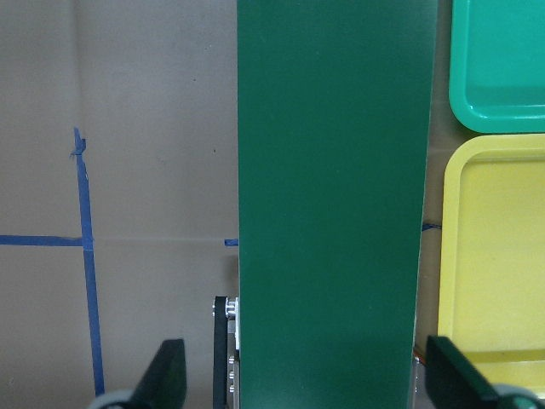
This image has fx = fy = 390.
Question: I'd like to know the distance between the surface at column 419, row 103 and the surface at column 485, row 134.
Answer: about 11.0 cm

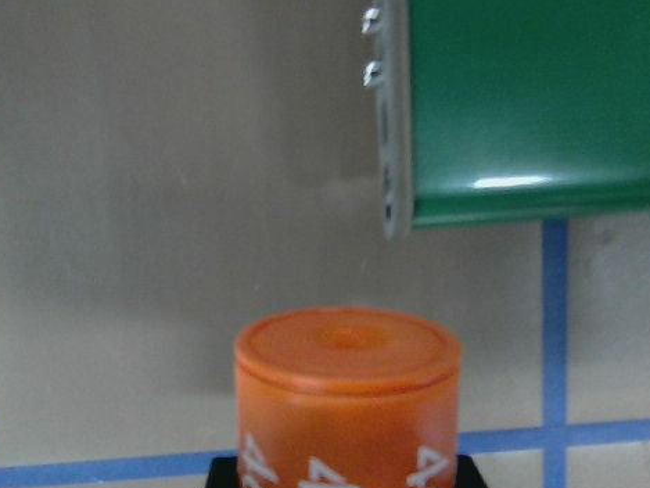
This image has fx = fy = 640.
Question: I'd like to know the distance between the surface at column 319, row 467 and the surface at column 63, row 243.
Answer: about 16.3 cm

